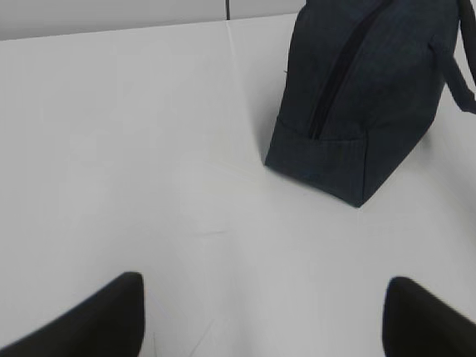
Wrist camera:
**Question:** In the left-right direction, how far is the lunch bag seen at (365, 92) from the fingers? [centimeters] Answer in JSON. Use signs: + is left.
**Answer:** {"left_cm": -8.7}

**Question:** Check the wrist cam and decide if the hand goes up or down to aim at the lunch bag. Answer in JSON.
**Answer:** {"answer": "up"}

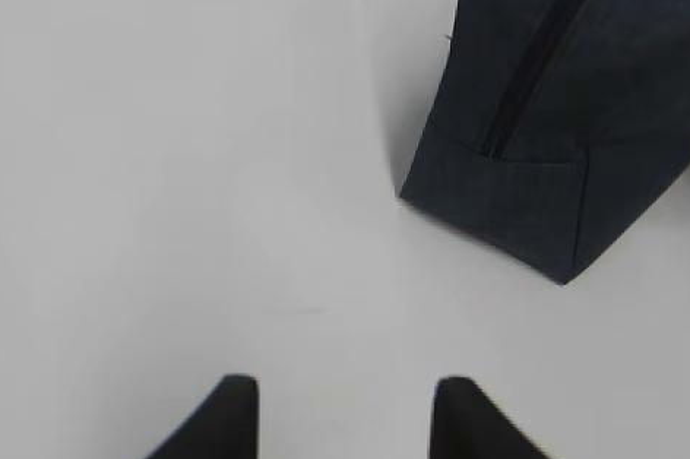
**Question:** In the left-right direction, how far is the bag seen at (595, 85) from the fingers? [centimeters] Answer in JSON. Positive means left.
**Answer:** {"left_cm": -12.2}

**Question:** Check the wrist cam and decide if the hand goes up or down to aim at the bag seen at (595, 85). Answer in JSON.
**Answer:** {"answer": "up"}

